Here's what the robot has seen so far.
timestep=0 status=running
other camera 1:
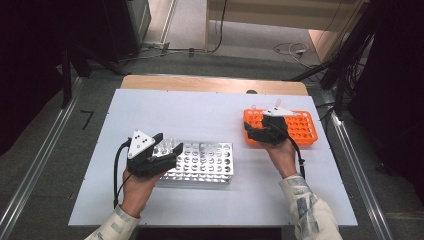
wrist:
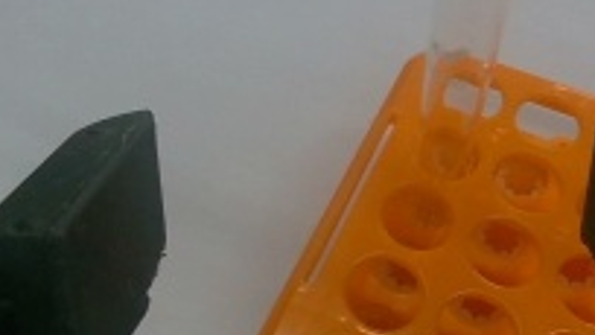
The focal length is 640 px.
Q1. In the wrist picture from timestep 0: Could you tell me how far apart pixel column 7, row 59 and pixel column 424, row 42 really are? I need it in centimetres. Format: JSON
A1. {"result_cm": 16.7}

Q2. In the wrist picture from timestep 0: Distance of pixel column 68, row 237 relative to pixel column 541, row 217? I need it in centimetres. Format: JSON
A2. {"result_cm": 12.3}

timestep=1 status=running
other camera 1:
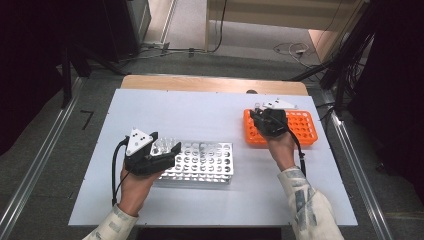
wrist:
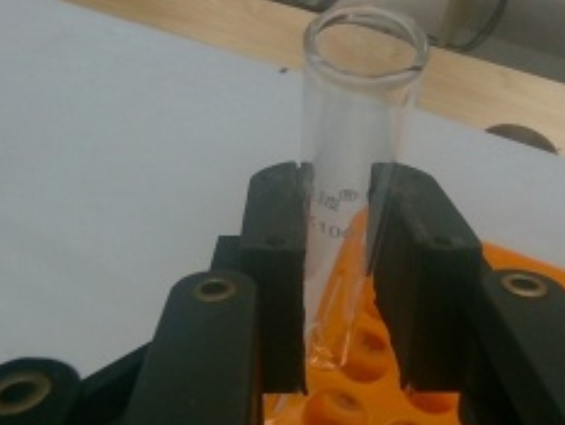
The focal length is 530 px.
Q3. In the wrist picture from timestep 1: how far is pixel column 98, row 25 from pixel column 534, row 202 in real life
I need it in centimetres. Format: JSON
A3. {"result_cm": 29.9}

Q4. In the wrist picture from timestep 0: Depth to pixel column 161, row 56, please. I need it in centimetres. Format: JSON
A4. {"result_cm": 25.5}

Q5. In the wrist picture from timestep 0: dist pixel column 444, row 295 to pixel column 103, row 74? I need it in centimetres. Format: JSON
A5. {"result_cm": 16.4}

